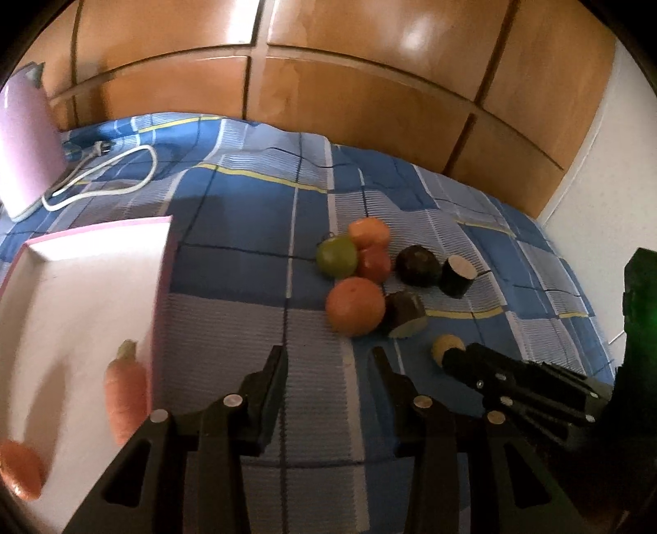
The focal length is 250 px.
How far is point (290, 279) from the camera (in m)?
0.189
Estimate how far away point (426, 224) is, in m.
0.280
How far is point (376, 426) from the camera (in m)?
0.130
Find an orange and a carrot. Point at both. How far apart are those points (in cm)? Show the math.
Orange: pixel (357, 303), depth ≈ 15.4 cm
Carrot: pixel (124, 375), depth ≈ 8.7 cm
Difference in the image plane ≈ 12.1 cm
Depth difference = 15.4 - 8.7 = 6.7 cm
Distance = √(difference in the image plane² + depth difference²) = √(12.1² + 6.7²) = 13.8 cm
